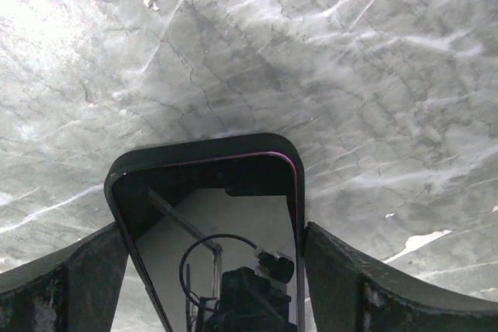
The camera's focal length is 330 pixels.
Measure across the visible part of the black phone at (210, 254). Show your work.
Physical size ~ 7.1 cm
Opposite edges: (135, 264), (301, 243)
Apparent size = sqrt((301 - 135)**2 + (264 - 243)**2) = 167 px
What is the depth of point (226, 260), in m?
0.143
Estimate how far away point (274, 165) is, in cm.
11.7
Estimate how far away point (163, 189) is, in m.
0.123
